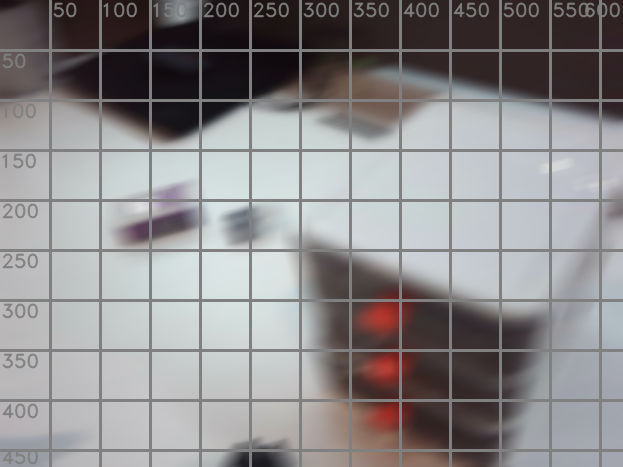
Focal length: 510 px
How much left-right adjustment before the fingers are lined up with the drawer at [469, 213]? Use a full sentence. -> The side-to-side move that centers the gripper on the drawer at [469, 213] is 86 millimetres right.
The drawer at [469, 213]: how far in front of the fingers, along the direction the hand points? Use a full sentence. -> In the gripper's forward direction, the gap from the tips to the drawer at [469, 213] measures 169 millimetres.
